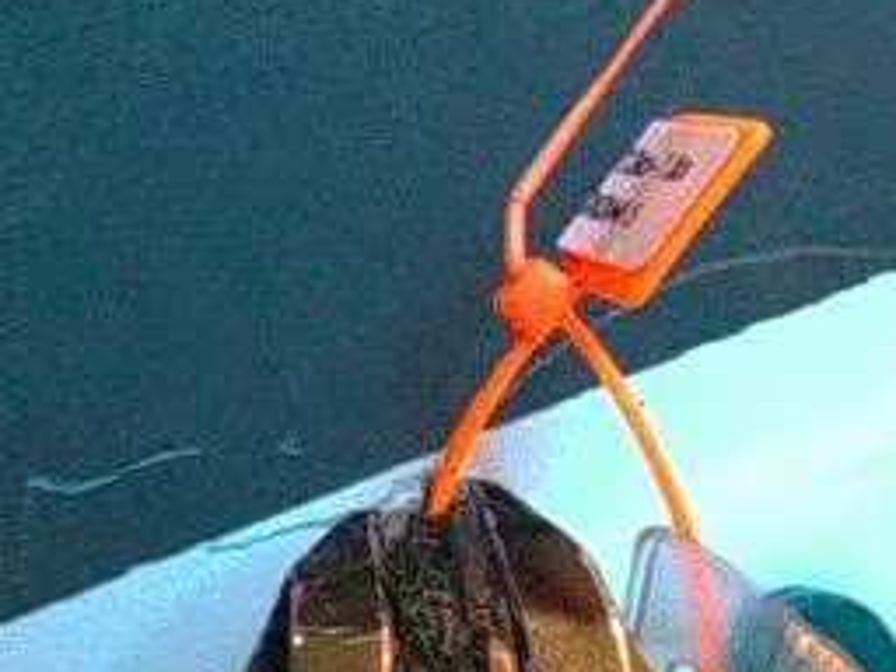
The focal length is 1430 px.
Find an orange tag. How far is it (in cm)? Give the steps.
Position in the image: (684, 166)
Edge pixels: (589, 290), (719, 116)
Apparent size = √((719 - 589)² + (290 - 116)²) = 217 px
Physical size ≈ 2.0 cm
Depth = focal length × physical size / apparent size = 1430 × 2.0 / 217 = 13.2 cm
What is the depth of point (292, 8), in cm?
13.0
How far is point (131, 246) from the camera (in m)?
0.125
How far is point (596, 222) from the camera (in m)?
0.129
